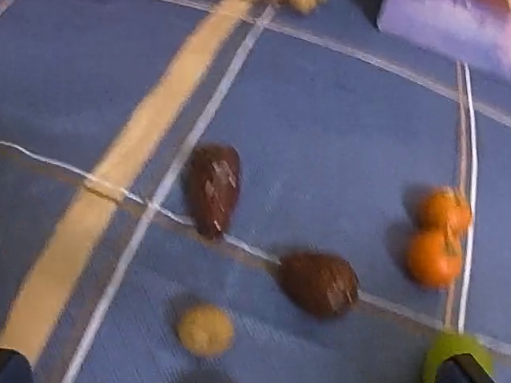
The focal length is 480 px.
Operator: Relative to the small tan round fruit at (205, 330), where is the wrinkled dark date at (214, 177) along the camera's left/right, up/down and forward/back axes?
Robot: 0.3 cm to the right; 7.6 cm up; 4.5 cm forward
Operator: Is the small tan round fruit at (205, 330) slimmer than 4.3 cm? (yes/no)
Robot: yes
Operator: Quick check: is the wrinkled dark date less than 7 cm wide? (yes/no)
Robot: yes
